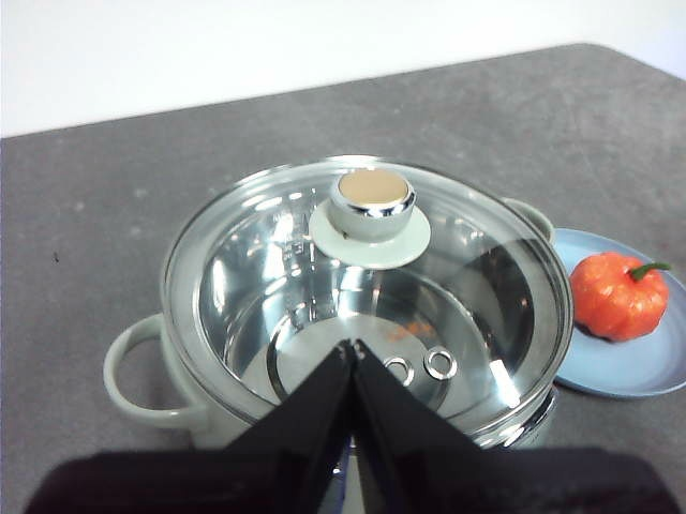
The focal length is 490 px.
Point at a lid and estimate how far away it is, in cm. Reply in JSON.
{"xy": [467, 321], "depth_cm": 36.3}
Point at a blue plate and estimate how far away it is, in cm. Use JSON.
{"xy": [641, 366], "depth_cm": 41.7}
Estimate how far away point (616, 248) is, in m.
0.516
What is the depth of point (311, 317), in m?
0.391
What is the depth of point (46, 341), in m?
0.416
